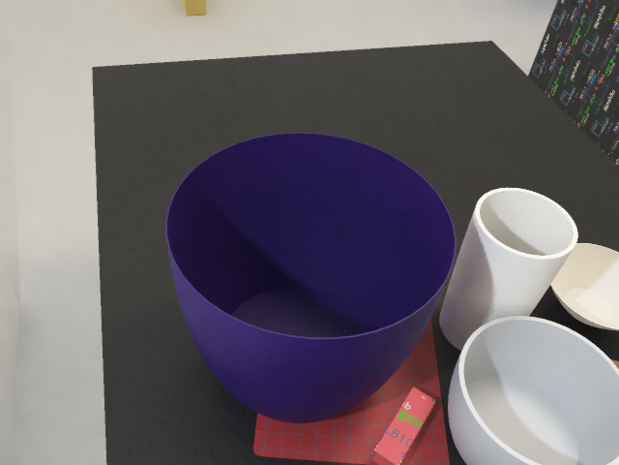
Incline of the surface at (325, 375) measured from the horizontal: 88 degrees
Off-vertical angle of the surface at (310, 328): 90 degrees
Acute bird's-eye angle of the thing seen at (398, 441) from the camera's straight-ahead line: 29 degrees
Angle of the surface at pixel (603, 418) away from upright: 8 degrees
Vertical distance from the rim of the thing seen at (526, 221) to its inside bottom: 6.9 inches
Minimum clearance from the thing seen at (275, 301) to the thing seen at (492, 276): 1.8 inches
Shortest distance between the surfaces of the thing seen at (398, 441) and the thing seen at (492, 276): 3.5 inches
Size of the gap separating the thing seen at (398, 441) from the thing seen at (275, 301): 1.3 inches
